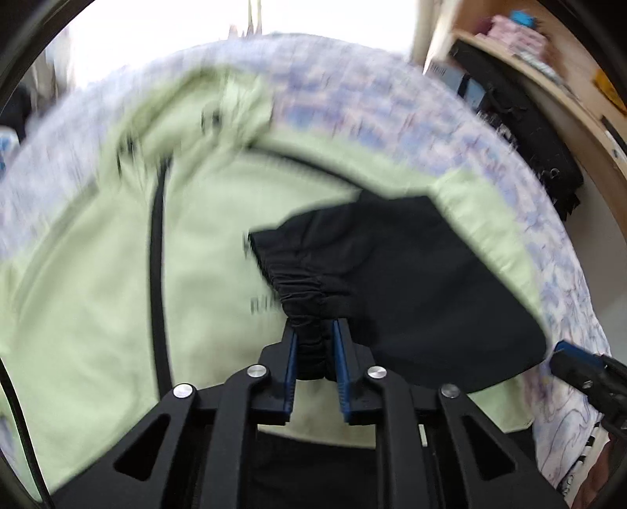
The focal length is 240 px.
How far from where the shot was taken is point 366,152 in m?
0.256

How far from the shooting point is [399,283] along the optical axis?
0.460ft

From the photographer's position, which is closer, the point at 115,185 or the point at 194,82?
the point at 115,185

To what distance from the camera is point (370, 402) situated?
2.52 inches

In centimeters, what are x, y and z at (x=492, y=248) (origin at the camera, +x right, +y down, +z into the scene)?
(14.9, -1.4, 15.8)

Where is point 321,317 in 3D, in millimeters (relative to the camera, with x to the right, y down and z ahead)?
(5, 25, 116)

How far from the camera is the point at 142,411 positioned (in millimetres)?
109

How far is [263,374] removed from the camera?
0.074 m

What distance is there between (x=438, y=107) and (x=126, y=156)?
0.528 m

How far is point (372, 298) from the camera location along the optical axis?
13.5 centimetres

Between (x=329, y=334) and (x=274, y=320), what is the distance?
0.172 ft

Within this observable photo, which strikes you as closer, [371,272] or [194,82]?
[371,272]

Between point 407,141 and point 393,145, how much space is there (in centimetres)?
3.3

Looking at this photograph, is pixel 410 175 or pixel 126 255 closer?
pixel 126 255

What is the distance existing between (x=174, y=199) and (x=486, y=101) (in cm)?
107.3

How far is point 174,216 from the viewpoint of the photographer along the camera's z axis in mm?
188

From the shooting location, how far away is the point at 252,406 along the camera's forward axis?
0.208 ft

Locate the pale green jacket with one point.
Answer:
(98,294)

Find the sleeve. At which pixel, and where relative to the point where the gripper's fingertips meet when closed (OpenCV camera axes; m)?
[412,282], offset (0.062, -0.024, 0.010)
